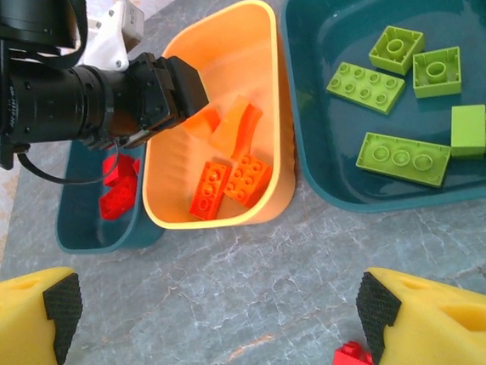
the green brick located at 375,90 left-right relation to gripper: right
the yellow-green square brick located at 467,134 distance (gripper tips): 229 mm
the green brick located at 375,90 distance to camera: 302 mm
